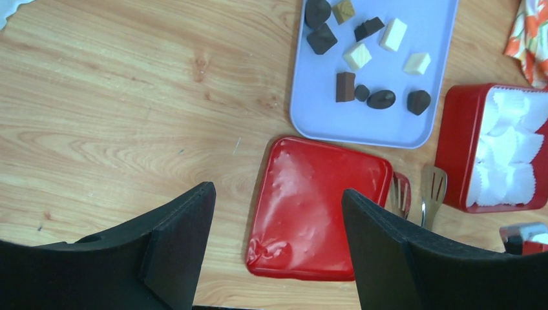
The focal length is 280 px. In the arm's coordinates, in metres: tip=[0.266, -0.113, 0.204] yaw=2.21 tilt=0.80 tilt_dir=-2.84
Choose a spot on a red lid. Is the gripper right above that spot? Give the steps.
Red lid: at (297, 248)
Going straight down, the gripper lands at: (227, 153)
Offset right in the image ≈ 0.095 m
Offset up in the image ≈ -0.134 m
Image right, in the arm's axes = (cos(yaw), sin(yaw)) = (cos(2.21), sin(2.21)) = (-0.597, 0.803)
Image up, in the arm's axes = (-sin(yaw), cos(yaw)) = (-0.803, -0.597)
Move = offset right × image right + offset up × image up = 0.095 × (-0.597, 0.803) + (-0.134) × (-0.803, -0.597) = (0.051, 0.156) m
New position = tip + move = (0.266, -0.113) + (0.051, 0.156) = (0.317, 0.043) m
Length of the move = √(0.051² + 0.156²) = 0.164 m
Lined up (within 0.02 m)? 0.164 ≥ 0.02, so no
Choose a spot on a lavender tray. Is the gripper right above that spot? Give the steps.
Lavender tray: at (326, 119)
Going straight down, the gripper lands at: (227, 153)
Offset right in the image ≈ 0.126 m
Offset up in the image ≈ 0.041 m
Image right, in the arm's axes = (cos(yaw), sin(yaw)) = (cos(2.21), sin(2.21)) = (-0.597, 0.803)
Image up, in the arm's axes = (-sin(yaw), cos(yaw)) = (-0.803, -0.597)
Move = offset right × image right + offset up × image up = 0.126 × (-0.597, 0.803) + 0.041 × (-0.803, -0.597) = (-0.108, 0.077) m
New position = tip + move = (0.266, -0.113) + (-0.108, 0.077) = (0.158, -0.036) m
Length of the move = √((-0.108)² + 0.077²) = 0.133 m
Lined up (within 0.02 m)? 0.133 ≥ 0.02, so no
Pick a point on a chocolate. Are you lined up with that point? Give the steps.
Chocolate: at (419, 99)
Going straight down, the gripper lands at: (227, 153)
Offset right in the image ≈ 0.254 m
Offset up in the image ≈ 0.070 m
Image right, in the arm's axes = (cos(yaw), sin(yaw)) = (cos(2.21), sin(2.21)) = (-0.597, 0.803)
Image up, in the arm's axes = (-sin(yaw), cos(yaw)) = (-0.803, -0.597)
Move = offset right × image right + offset up × image up = 0.254 × (-0.597, 0.803) + 0.070 × (-0.803, -0.597) = (-0.208, 0.162) m
New position = tip + move = (0.266, -0.113) + (-0.208, 0.162) = (0.058, 0.049) m
Length of the move = √((-0.208)² + 0.162²) = 0.264 m
Lined up (within 0.02 m)? 0.264 ≥ 0.02, so no
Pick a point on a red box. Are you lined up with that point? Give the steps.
Red box: at (464, 98)
Going straight down, the gripper lands at: (227, 153)
Offset right in the image ≈ 0.327 m
Offset up in the image ≈ 0.075 m
Image right, in the arm's axes = (cos(yaw), sin(yaw)) = (cos(2.21), sin(2.21)) = (-0.597, 0.803)
Image up, in the arm's axes = (-sin(yaw), cos(yaw)) = (-0.803, -0.597)
Move = offset right × image right + offset up × image up = 0.327 × (-0.597, 0.803) + 0.075 × (-0.803, -0.597) = (-0.255, 0.218) m
New position = tip + move = (0.266, -0.113) + (-0.255, 0.218) = (0.011, 0.105) m
Length of the move = √((-0.255)² + 0.218²) = 0.335 m
Lined up (within 0.02 m)? 0.335 ≥ 0.02, so no
